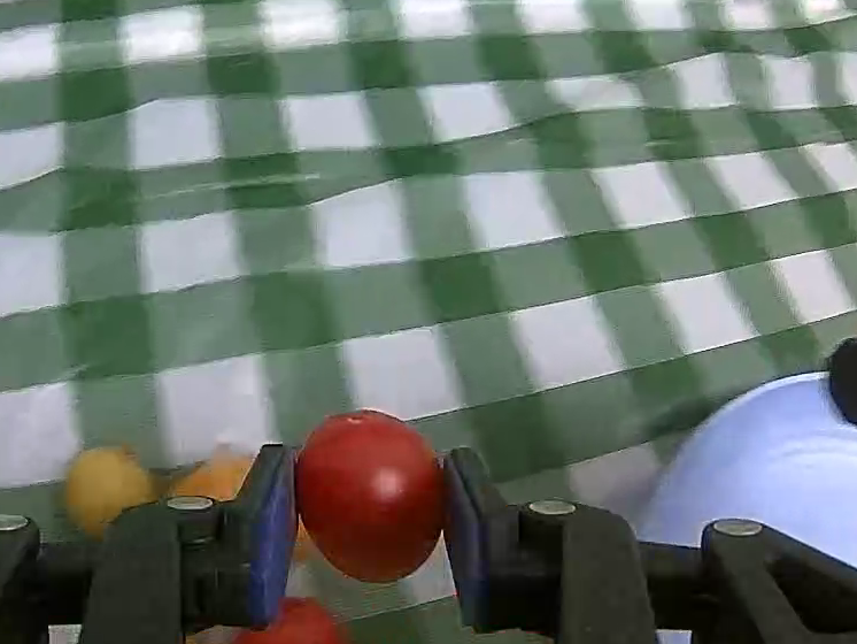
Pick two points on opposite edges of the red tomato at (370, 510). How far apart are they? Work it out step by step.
Actual size ≈ 3.0 cm
Edge pixels: (370, 411), (370, 581)
Size in the image = 581 - 411 = 170 px
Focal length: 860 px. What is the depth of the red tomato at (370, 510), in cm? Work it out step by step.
Depth = focal length * actual size / size in the image = 860 * 3.0 / 170 = 15.2 cm
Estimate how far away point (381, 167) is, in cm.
32.7
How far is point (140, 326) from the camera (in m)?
0.27
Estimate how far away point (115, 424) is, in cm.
25.2
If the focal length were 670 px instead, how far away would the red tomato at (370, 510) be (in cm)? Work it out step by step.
Depth = focal length * actual size / size in the image = 670 * 3.0 / 170 = 11.8 cm
